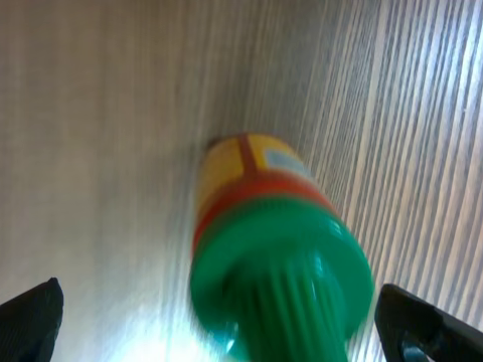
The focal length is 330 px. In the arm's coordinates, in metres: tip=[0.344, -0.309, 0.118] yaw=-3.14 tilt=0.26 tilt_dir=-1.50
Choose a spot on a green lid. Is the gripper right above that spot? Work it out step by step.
Green lid: at (281, 277)
Where the gripper would land: (219, 283)
Gap right in the image ≈ 0.018 m
Gap up in the image ≈ 0.006 m
Image right, in the arm's axes = (cos(yaw), sin(yaw)) = (cos(-3.14), sin(-3.14)) = (-1.000, -0.002)
Image up, in the arm's axes = (-sin(yaw), cos(yaw)) = (0.002, -1.000)
Move = gap right · image right + gap up · image up = 0.018 · (-1.000, -0.002) + 0.006 · (0.002, -1.000) = (-0.018, -0.006) m
Goal = tip + move = (0.344, -0.309) + (-0.018, -0.006) = (0.326, -0.315) m
Distance to move = √((-0.018)² + (-0.006)²) = 0.019 m
Lined up (within 0.02 m)? 0.019 < 0.02, so yes
